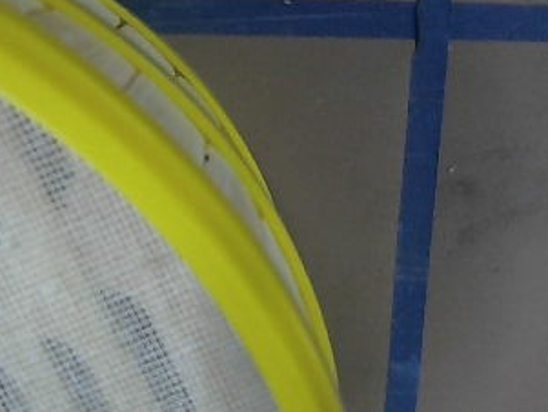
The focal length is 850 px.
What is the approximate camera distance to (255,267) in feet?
0.357

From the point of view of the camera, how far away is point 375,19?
23.0 cm

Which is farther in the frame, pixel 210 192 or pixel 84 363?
pixel 84 363

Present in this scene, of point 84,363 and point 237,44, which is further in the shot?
point 237,44

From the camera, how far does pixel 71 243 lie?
0.469 ft

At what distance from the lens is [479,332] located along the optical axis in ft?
0.844

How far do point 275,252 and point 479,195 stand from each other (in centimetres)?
13.7

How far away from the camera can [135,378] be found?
0.494 ft

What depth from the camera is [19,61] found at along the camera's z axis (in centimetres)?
9.9

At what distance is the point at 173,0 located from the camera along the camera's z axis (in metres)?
0.224

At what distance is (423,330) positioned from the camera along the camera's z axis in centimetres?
25.6

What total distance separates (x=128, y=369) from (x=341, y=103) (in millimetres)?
112

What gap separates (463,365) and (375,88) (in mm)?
90

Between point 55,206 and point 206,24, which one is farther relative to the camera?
point 206,24

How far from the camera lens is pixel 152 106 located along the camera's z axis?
11.8 cm

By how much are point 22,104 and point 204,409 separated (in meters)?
0.072

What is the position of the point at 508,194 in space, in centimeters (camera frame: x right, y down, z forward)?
(6.8, -0.3, 24.6)

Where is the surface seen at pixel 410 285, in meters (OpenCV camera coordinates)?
(0.041, 0.024, 0.251)

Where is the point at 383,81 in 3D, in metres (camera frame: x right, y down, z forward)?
(0.030, -0.034, 0.234)

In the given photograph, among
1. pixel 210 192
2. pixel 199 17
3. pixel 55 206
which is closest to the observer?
pixel 210 192

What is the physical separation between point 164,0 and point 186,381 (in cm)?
11.4

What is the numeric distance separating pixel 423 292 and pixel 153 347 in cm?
12.3

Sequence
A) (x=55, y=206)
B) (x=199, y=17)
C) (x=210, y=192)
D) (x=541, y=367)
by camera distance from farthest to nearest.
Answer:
1. (x=541, y=367)
2. (x=199, y=17)
3. (x=55, y=206)
4. (x=210, y=192)
